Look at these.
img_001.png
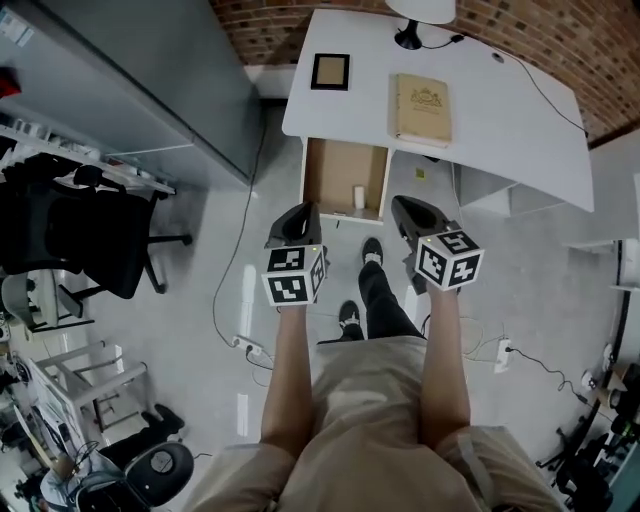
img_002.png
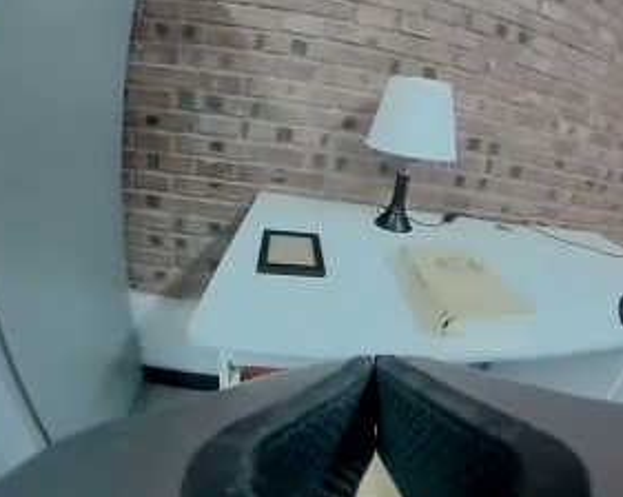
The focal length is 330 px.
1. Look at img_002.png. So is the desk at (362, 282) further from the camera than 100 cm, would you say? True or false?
false
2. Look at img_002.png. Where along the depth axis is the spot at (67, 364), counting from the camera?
68.1 cm
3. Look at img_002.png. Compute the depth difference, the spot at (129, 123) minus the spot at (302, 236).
17.8 cm
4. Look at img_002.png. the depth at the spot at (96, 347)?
81.8 cm
